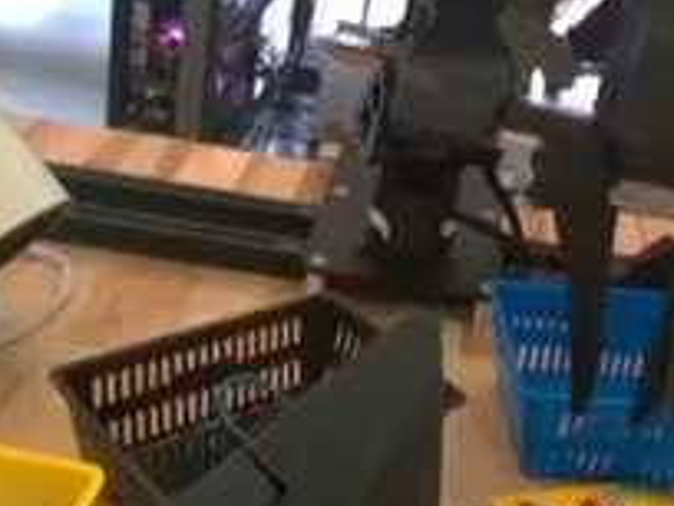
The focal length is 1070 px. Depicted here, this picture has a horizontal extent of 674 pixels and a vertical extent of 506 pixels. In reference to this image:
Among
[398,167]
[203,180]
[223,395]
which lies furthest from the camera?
[203,180]

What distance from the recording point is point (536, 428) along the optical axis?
522 millimetres

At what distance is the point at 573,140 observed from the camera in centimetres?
32.2

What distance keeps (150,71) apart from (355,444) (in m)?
2.604

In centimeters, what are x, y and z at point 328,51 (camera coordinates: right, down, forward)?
(-1.5, -49.3, 261.3)

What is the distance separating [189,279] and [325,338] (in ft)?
0.454

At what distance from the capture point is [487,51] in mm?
615

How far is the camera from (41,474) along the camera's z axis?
43.2 cm

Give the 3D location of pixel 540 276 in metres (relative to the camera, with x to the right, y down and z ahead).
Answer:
(0.134, 0.015, 0.693)

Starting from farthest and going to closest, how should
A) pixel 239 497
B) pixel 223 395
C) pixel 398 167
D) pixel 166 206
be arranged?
pixel 166 206 > pixel 398 167 > pixel 223 395 > pixel 239 497

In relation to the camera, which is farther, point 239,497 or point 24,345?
point 24,345

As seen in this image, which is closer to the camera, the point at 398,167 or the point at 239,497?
the point at 239,497

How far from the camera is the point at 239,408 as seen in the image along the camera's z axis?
1.828 ft

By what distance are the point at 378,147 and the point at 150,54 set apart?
2012 millimetres

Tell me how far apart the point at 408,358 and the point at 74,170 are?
0.722 m

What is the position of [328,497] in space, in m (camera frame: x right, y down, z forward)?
(0.000, 0.015, 0.069)

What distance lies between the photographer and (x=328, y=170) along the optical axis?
83.4 cm

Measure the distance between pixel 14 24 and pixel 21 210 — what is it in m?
3.260

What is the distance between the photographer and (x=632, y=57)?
0.287 meters

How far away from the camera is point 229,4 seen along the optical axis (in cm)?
222.6

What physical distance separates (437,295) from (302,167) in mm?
210

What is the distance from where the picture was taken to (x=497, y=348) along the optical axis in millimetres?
589

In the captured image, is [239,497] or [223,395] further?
[223,395]
